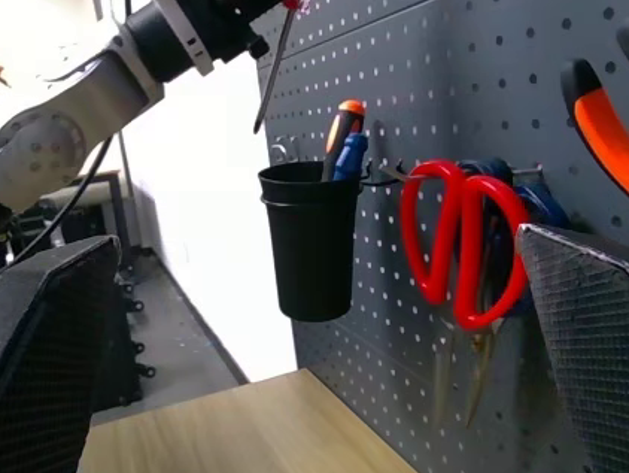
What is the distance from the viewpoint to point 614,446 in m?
0.08

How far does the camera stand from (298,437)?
63.5 centimetres

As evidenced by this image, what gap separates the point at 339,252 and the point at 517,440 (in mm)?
176

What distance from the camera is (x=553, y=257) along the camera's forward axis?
0.10m

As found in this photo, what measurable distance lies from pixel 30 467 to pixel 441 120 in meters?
0.38

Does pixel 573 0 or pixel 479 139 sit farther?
pixel 479 139

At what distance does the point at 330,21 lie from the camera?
0.53 meters

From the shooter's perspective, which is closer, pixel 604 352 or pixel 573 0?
pixel 604 352

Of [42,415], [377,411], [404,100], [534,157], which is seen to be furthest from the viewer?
[377,411]

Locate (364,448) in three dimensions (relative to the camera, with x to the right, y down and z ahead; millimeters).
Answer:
(49, 212, 601)

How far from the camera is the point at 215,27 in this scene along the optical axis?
339 millimetres

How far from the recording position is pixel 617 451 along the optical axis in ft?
0.27

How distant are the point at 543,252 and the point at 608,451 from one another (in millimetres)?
31

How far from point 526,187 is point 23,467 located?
293 mm

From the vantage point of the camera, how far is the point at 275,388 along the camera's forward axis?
2.471 ft

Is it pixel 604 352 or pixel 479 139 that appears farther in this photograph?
pixel 479 139

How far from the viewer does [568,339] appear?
93 millimetres

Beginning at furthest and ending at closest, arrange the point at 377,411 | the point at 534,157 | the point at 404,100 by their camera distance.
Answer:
the point at 377,411 → the point at 404,100 → the point at 534,157

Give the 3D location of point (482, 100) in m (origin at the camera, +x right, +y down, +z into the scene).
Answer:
(0.103, -0.084, 0.368)

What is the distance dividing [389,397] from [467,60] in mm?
340

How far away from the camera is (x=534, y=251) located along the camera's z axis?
0.10m

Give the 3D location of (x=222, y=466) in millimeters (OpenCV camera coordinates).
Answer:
(-95, 236, 604)

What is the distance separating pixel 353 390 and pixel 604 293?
611mm
